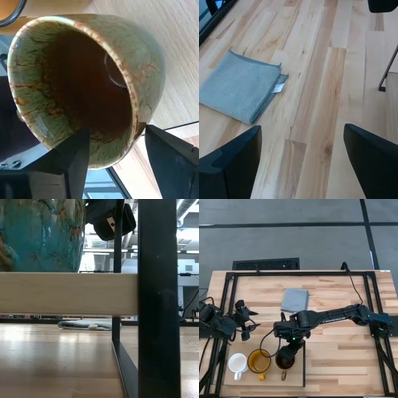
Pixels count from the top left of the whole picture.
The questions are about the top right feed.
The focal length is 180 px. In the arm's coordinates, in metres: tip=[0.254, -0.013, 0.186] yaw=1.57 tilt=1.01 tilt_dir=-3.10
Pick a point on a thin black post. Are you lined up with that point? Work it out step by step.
Thin black post: at (394, 52)
Spot straight below the gripper: (302, 197)
Offset right in the picture ≈ 0.168 m
Offset up in the picture ≈ 0.195 m
Picture right, in the arm's axes = (cos(yaw), sin(yaw)) = (cos(1.57), sin(1.57)) = (0.001, 1.000)
Picture up, in the arm's axes = (-sin(yaw), cos(yaw)) = (-1.000, 0.001)
Move = offset right × picture right + offset up × picture up = 0.168 × (0.001, 1.000) + 0.195 × (-1.000, 0.001) = (-0.195, 0.168) m
Goal = tip + move = (0.254, -0.013) + (-0.195, 0.168) = (0.059, 0.155) m
Distance to move = √((-0.195)² + 0.168²) = 0.257 m
Lined up (within 0.02 m)? 0.257 ≥ 0.02, so no
